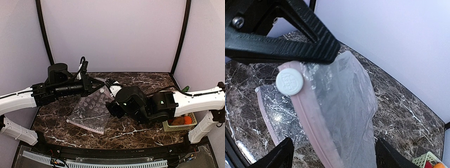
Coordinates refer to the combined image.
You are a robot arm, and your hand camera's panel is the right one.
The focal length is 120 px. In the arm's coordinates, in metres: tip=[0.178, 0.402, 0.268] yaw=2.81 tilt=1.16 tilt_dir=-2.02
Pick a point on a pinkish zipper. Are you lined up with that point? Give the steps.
Pinkish zipper: at (306, 121)
Where the gripper would land, going straight down: (312, 161)
Gap right in the picture ≈ -0.026 m
Gap up in the picture ≈ 0.007 m
Picture right, in the arm's axes = (cos(yaw), sin(yaw)) = (cos(2.81), sin(2.81)) = (-0.946, 0.326)
Picture up, in the arm's axes = (-sin(yaw), cos(yaw)) = (-0.326, -0.946)
Move = gap right · picture right + gap up · picture up = -0.026 · (-0.946, 0.326) + 0.007 · (-0.326, -0.946) = (0.022, -0.015) m
Target = tip + move = (0.178, 0.402) + (0.022, -0.015) = (0.200, 0.387) m
Distance to move = √(0.022² + (-0.015)²) = 0.027 m
Lined up (within 0.02 m)? 0.027 ≥ 0.02, so no
